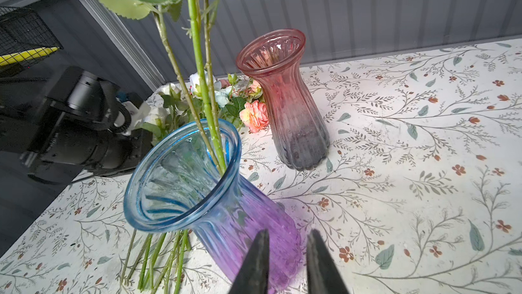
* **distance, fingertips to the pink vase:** 9 in
